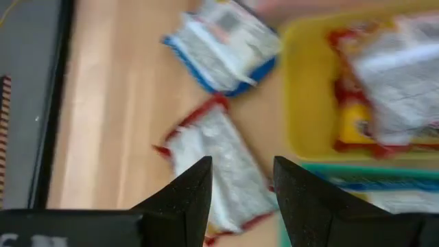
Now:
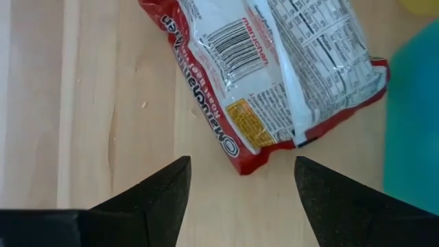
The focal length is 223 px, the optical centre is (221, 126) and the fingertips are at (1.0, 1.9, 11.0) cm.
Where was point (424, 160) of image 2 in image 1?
out of view
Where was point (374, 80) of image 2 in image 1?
[266, 204]
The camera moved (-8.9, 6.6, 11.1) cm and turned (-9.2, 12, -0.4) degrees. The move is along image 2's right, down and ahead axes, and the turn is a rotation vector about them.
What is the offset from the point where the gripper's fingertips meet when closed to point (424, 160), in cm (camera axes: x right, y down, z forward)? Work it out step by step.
In image 1: out of view, so can't triangulate
Depth by eye ≈ 11.7 cm
Right of the camera ≈ 10.8 cm
Down from the camera ≈ 1.8 cm
Offset = (right, down, depth) − fingertips = (10.8, 1.8, 11.7) − (1.0, 1.9, 11.0) = (9.8, -0.1, 0.7) cm
Between the fingers? no
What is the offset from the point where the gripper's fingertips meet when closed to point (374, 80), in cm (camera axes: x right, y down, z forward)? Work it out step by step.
In image 1: (266, 204)
Lens distortion: small
Without the rotation = (266, 204) rotated by (9.2, -12, 0.4) degrees = (217, 165)
Disparity in x = 217 − 374 = -157 px
Pixels from centre = 217 − 221 = -4 px
Depth = (focal length × move right − pixels from centre × move ahead) ÷ disparity = (223 × (-8.9) − (-4) × 11.1) ÷ (-157) = (-1984.7 − (-44.4)) ÷ (-157) = -1940.3 ÷ (-157) = 12.4 cm
Right of the camera = (x − centre x) × depth ÷ focal length = (374 − 221) × 12.4 ÷ 223 = 8.5 cm
Down from the camera = (y − centre y) × depth ÷ focal length = (80 − 126) × 12.4 ÷ 223 = -2.6 cm
Offset = (right, down, depth) − fingertips = (8.5, -2.6, 12.4) − (1.0, 1.9, 11.0) = (7.5, -4.5, 1.4) cm
Between the fingers? no
